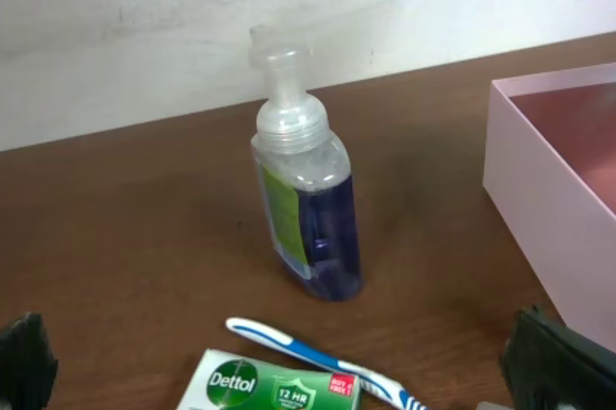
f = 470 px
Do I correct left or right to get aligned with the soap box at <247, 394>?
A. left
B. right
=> A
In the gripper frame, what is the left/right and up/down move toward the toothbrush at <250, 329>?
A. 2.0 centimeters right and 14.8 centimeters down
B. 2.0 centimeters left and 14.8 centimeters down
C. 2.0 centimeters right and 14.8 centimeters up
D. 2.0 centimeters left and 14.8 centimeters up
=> B
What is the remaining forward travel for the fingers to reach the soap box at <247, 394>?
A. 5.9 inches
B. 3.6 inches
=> B
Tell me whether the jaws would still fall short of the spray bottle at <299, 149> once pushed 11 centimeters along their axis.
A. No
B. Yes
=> B
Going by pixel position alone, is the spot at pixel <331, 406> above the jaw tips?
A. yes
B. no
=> B
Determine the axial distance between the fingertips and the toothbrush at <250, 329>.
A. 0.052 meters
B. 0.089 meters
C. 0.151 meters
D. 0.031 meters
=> C
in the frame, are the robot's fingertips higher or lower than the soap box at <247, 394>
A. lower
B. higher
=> B
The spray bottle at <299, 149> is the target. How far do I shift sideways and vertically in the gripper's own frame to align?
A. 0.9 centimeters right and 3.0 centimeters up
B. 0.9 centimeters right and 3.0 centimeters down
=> B
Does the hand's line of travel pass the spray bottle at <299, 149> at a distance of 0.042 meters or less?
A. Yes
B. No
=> A
